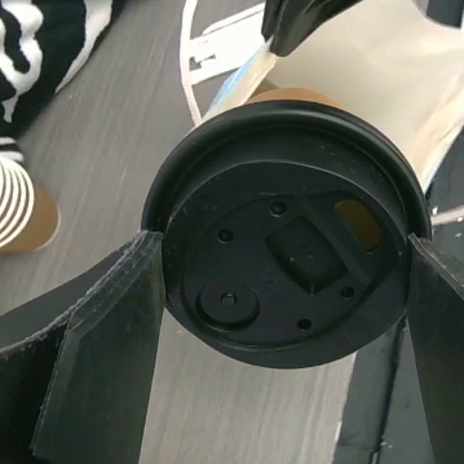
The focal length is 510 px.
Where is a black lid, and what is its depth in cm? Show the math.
Pixel: (286, 250)
Opposite edges: (240, 359), (326, 107)
Span in the image = √((326 - 240)² + (359 - 107)²) = 266 px
True span ≈ 8.0 cm
Depth = focal length × true span / span in the image = 510 × 8.0 / 266 = 15.3 cm
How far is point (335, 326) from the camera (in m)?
0.150
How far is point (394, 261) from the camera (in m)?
0.139
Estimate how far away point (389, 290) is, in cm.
14.3
